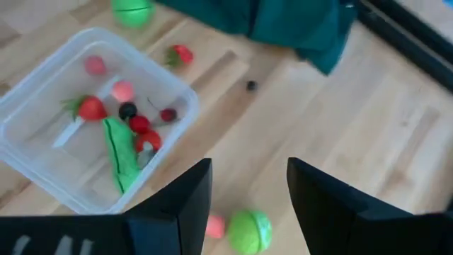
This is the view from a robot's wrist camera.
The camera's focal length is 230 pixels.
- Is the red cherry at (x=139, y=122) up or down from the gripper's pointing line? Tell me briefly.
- You'd move down.
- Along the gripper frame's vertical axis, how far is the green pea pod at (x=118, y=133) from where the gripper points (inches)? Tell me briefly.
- It's 2.0 inches down in the gripper's frame.
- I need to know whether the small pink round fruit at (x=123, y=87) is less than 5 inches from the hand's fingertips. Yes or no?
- no
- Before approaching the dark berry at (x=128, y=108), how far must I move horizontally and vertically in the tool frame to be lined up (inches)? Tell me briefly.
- Go 5.7 inches left and 1.0 inches down.
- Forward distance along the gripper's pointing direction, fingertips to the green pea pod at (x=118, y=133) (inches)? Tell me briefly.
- 6.5 inches ahead.
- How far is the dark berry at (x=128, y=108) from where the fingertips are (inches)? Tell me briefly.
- 9.5 inches away.
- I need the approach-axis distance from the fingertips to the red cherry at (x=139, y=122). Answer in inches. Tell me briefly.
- Around 7.2 inches forward.
